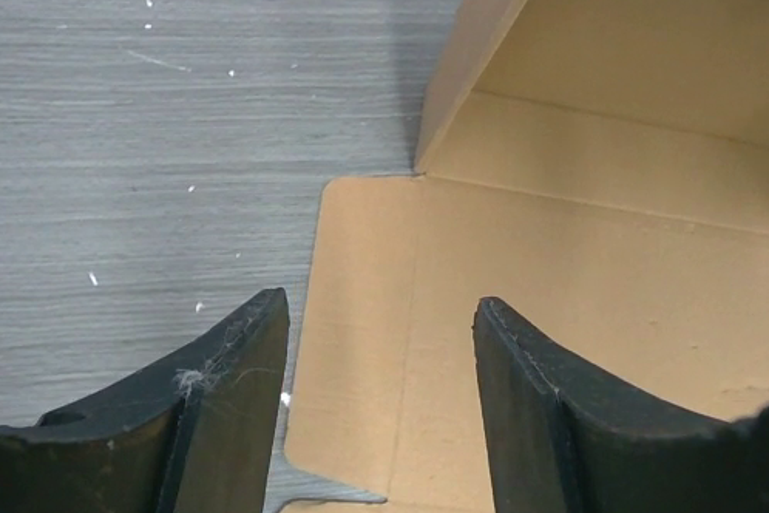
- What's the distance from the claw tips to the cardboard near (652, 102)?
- 27.7 centimetres
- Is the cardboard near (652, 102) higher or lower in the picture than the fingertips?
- higher
